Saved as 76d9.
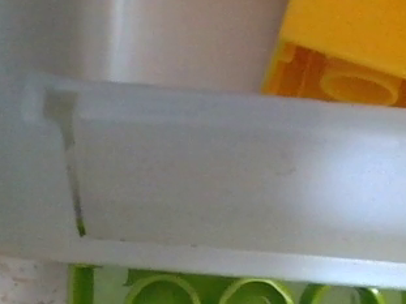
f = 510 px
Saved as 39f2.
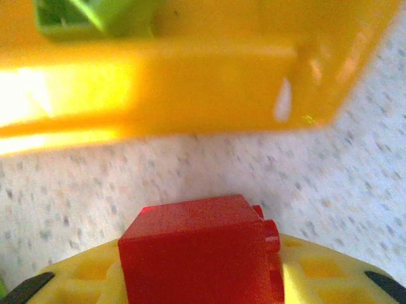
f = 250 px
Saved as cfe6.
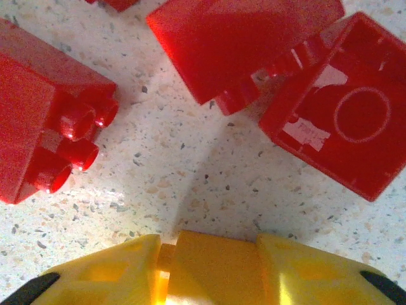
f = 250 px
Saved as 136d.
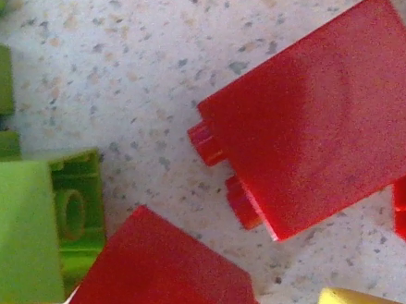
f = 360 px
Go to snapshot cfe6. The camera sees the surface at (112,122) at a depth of 8.3 centimeters.
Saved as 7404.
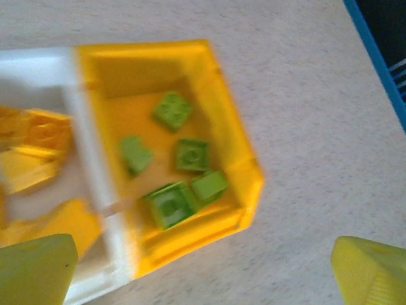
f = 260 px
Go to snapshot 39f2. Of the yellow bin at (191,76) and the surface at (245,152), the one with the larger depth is the surface at (245,152).
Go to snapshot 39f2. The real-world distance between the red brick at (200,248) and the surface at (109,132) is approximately 3.8 centimeters.
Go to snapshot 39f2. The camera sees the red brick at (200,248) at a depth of 6.5 centimeters.
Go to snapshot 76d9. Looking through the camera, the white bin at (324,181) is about 6.1 centimeters away.
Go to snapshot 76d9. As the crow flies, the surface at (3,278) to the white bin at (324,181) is 6.8 centimeters.
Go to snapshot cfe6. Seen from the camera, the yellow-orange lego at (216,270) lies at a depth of 7.3 centimeters.
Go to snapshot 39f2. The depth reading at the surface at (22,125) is 6.1 centimeters.
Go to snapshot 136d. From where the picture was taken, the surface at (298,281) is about 10.4 centimeters away.
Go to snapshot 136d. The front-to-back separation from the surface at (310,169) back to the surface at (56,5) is 3.0 centimeters.
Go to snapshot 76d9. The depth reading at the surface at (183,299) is 8.7 centimeters.
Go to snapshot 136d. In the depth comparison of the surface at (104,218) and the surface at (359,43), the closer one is the surface at (359,43).
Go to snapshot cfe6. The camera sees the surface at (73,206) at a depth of 9.3 centimeters.
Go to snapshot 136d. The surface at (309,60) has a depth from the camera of 6.7 centimeters.
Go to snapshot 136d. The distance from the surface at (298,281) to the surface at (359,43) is 6.8 centimeters.
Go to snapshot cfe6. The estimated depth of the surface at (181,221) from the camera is 9.3 centimeters.
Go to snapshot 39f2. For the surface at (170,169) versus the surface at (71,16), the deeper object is the surface at (170,169).
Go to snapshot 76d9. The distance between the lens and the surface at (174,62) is 10.4 centimeters.
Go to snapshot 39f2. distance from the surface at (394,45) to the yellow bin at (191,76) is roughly 9.4 centimeters
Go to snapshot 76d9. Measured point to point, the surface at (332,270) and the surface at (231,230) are 1.5 centimeters apart.
